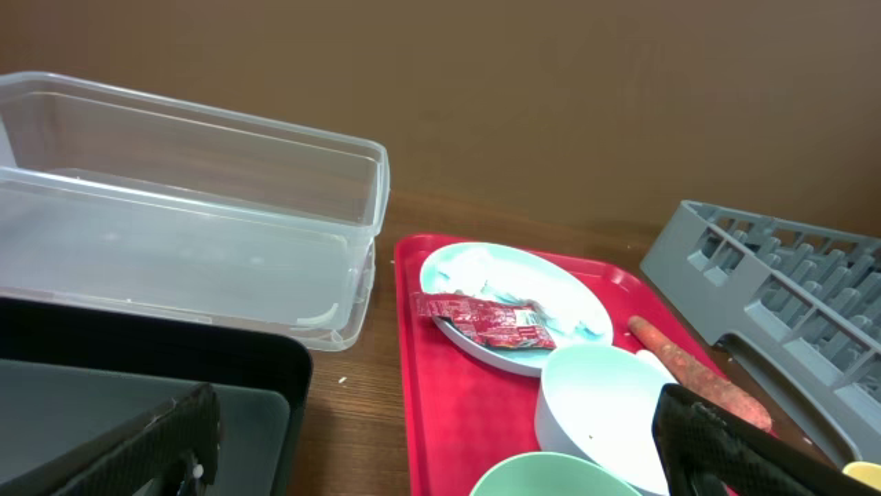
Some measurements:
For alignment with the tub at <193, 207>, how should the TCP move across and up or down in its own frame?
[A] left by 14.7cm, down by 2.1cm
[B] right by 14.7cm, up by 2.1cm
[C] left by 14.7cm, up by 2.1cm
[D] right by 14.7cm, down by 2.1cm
A

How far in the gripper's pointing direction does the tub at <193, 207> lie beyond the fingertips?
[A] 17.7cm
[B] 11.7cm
A

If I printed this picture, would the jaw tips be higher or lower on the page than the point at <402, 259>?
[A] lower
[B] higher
A

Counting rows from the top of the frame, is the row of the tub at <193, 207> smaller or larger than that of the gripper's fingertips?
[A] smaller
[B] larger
A

